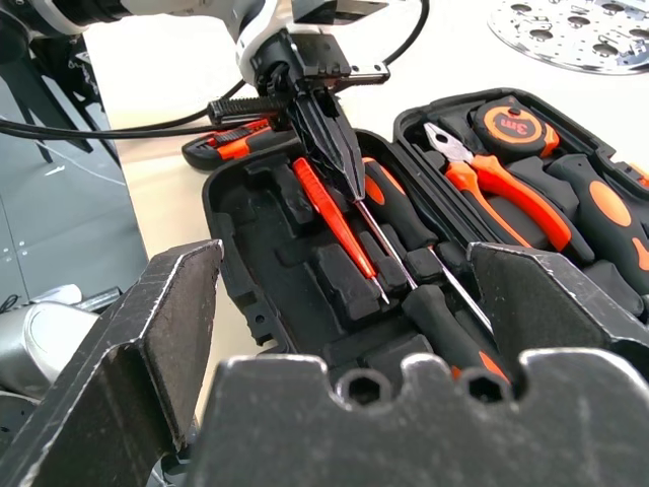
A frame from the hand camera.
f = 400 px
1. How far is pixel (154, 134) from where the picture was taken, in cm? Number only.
33.9
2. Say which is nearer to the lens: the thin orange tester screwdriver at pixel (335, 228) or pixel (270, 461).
pixel (270, 461)
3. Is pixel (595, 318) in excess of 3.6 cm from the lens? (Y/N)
Y.
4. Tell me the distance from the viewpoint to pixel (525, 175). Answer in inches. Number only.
11.1
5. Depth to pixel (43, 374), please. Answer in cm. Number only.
33.1
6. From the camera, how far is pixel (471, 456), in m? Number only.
0.041
